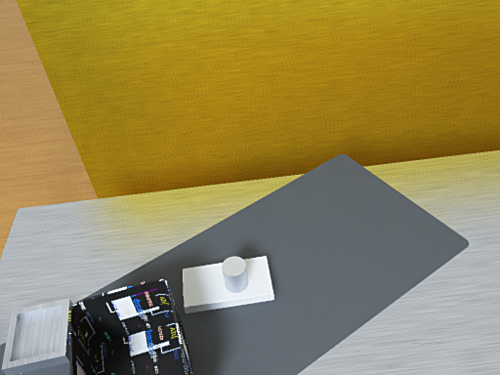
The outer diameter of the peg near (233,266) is 2.8 cm.
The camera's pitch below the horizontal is 43°.
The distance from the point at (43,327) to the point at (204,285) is 19.1 cm.
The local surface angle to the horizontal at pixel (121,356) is 0°.
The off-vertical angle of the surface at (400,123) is 0°.
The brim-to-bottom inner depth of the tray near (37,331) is 0.8 cm.
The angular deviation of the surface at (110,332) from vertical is 0°.
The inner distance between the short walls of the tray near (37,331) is 6.1 cm.
